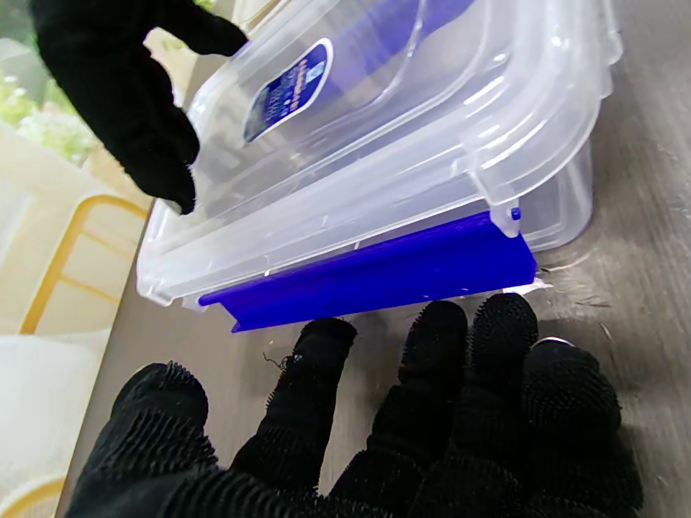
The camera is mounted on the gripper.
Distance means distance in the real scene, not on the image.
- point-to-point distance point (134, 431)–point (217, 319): 167 mm
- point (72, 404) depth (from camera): 371 mm
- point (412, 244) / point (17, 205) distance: 421 mm
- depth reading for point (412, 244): 108 mm
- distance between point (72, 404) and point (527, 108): 449 mm
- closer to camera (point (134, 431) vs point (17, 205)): point (134, 431)
